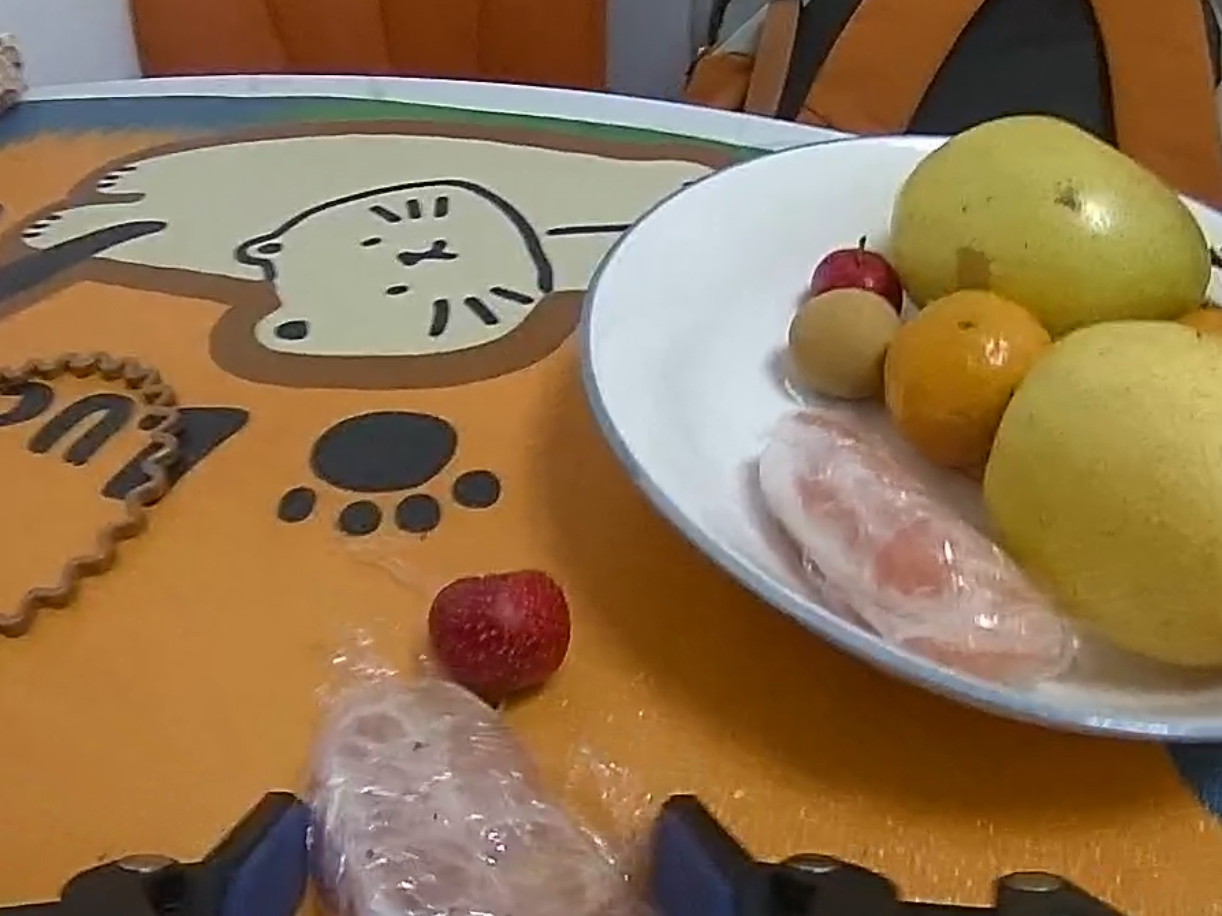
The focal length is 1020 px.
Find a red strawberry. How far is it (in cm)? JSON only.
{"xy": [498, 630], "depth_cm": 18.1}
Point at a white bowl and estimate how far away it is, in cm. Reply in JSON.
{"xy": [688, 311], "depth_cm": 23.2}
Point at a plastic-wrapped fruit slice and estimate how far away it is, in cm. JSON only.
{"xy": [885, 551], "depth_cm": 16.3}
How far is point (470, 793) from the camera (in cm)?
14.0
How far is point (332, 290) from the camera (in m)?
0.32
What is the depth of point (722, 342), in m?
0.23
